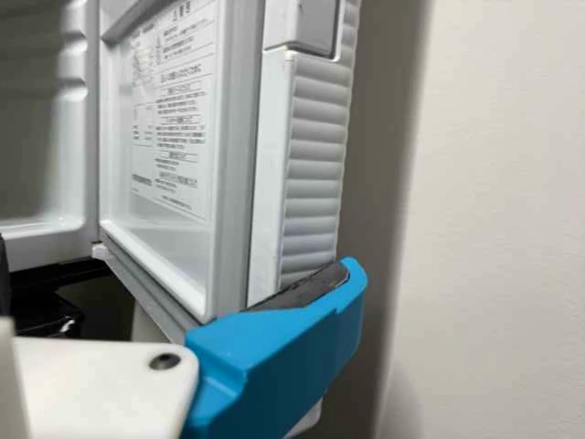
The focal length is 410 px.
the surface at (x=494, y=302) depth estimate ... 14 cm
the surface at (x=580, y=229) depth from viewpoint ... 12 cm
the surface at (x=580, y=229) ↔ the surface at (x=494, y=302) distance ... 4 cm
